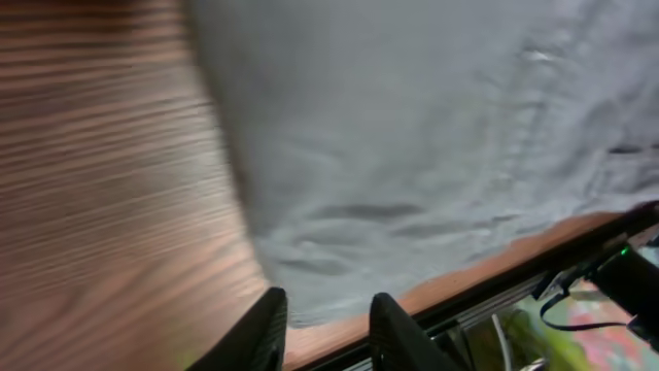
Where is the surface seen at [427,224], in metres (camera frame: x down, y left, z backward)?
(0.027, -0.070, -0.241)

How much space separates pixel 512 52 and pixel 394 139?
7.5cm

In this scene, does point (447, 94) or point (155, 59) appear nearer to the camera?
point (155, 59)

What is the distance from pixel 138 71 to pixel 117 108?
1.5 centimetres

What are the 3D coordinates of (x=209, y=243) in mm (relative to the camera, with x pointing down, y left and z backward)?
(29, 61, -168)

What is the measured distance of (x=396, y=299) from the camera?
306 mm

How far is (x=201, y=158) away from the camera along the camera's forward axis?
137mm

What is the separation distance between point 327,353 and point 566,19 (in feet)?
1.04

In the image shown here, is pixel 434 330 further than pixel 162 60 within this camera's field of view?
Yes

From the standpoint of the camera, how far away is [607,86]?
224mm

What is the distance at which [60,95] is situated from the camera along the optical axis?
0.337ft

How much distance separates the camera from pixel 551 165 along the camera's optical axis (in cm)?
26.1

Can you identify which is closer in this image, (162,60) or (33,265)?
(162,60)

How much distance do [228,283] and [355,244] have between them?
3.23 inches

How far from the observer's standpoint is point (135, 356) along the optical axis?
20.2 centimetres

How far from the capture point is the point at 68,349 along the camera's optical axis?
0.575ft

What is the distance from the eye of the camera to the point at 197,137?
0.13 metres

